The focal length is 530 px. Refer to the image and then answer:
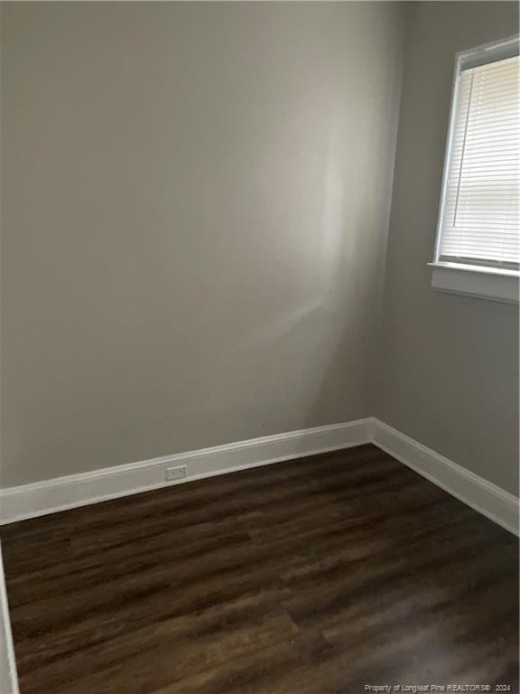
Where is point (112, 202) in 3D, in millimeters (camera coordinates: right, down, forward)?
(-619, -604, 2221)

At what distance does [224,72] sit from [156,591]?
2.14 m

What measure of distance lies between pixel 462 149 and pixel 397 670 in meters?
2.15

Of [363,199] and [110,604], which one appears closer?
[110,604]

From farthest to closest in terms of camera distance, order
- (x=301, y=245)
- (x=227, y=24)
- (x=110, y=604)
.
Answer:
(x=301, y=245), (x=227, y=24), (x=110, y=604)

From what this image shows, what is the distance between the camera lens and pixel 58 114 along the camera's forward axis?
6.72 ft

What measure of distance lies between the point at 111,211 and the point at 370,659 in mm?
1923

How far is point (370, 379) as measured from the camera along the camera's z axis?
10.2 ft

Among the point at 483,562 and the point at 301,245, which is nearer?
the point at 483,562

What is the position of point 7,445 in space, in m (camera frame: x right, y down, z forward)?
(-1.08, 0.42, 2.26)

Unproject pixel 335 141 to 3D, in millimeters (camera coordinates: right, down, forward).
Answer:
(376, -1024, 2639)

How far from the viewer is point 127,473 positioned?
253 cm

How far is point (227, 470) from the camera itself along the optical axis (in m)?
2.78

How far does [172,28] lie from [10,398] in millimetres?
1665

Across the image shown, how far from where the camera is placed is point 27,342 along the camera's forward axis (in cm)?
220

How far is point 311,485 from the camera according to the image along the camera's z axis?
8.80 feet

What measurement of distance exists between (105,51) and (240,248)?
97 centimetres

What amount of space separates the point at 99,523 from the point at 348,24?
2578 mm

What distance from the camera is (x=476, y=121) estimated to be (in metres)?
2.37

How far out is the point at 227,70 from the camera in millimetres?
2311

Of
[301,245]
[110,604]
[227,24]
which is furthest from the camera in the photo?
[301,245]

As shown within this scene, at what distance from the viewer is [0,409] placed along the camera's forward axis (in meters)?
2.20

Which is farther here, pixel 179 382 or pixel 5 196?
pixel 179 382
